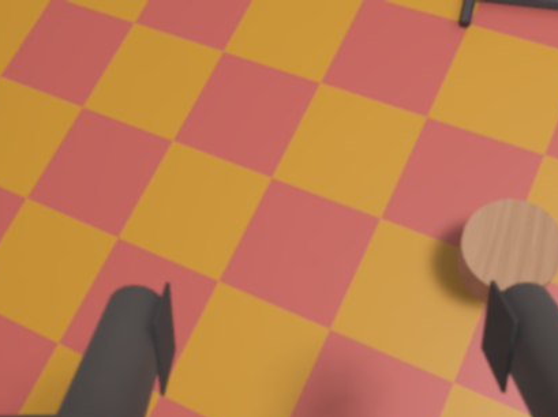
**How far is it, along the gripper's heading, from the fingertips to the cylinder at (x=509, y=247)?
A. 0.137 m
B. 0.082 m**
B.

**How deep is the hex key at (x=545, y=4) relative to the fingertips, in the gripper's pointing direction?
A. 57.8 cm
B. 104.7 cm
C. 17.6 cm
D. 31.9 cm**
C.

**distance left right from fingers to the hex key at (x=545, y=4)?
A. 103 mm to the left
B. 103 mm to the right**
B.

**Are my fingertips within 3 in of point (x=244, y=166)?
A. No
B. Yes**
A.

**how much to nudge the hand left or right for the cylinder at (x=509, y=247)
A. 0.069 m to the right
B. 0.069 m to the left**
A.

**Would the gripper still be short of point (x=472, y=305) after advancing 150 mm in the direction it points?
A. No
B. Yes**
A.

